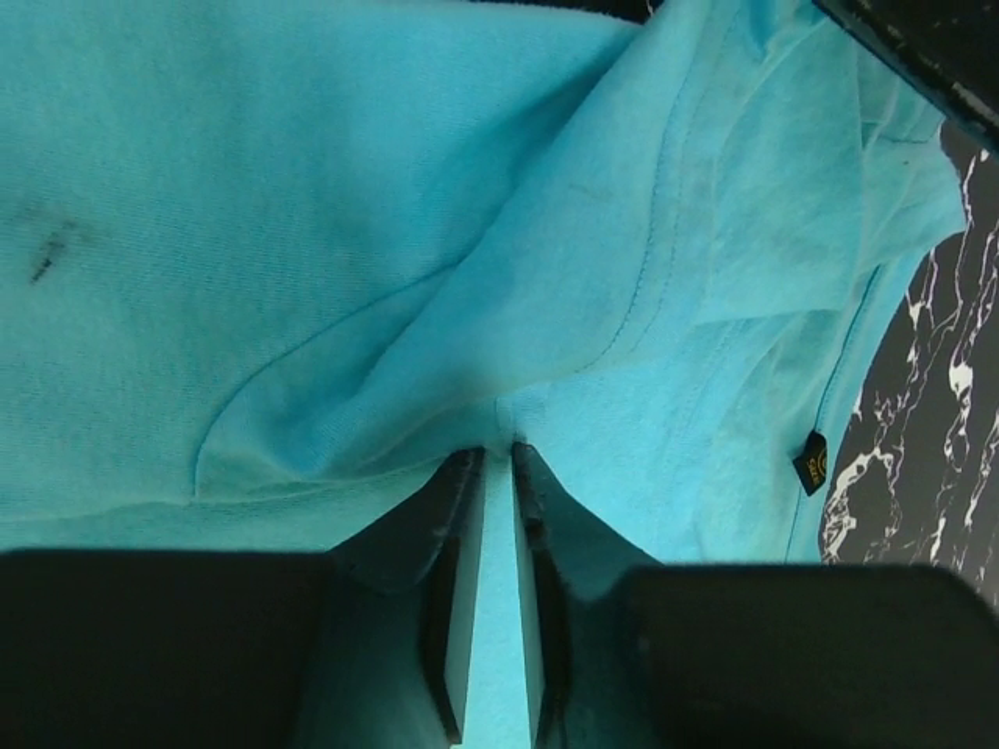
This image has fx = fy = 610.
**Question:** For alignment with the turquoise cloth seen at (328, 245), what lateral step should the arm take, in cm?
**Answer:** 3.0 centimeters left

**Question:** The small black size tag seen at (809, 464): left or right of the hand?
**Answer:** Right

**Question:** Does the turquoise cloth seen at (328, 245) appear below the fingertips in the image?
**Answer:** No

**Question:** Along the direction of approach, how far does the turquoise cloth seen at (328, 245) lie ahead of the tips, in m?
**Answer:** 0.009 meters

